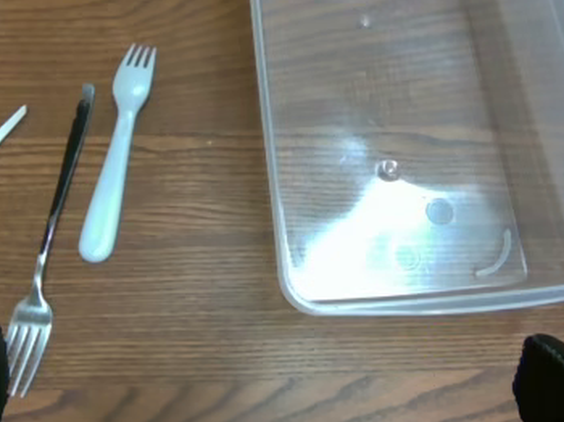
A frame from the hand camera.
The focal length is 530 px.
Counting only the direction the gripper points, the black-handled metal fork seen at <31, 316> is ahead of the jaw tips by 0.17 metres.
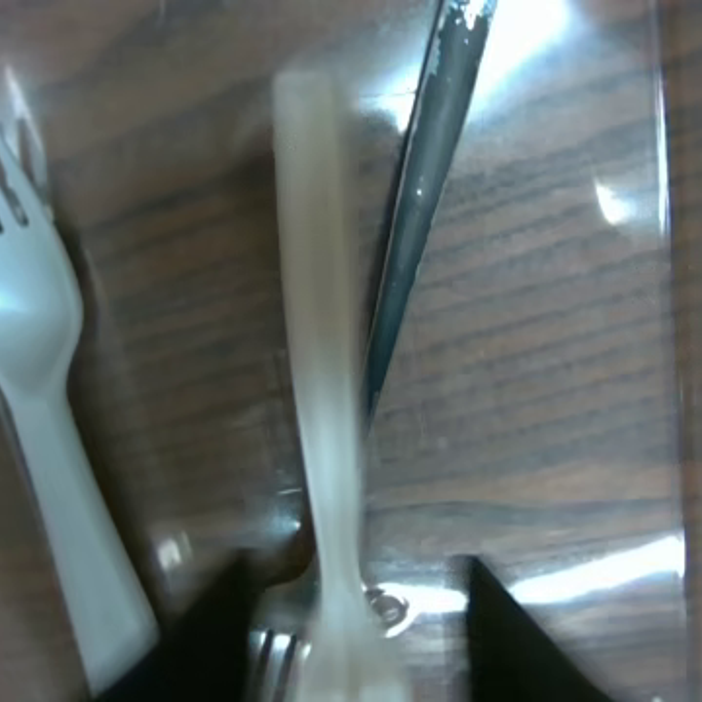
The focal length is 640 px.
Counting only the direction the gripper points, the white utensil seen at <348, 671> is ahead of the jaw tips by 0.04 metres.
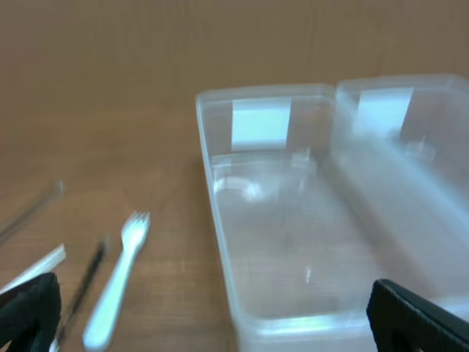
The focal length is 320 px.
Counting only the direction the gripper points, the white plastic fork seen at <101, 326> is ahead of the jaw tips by 0.11 metres.
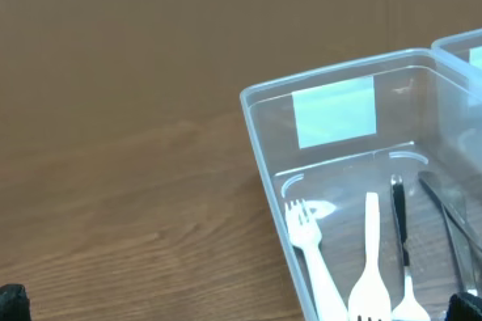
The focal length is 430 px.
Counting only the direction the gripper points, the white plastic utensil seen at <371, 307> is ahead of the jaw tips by 0.14 metres.
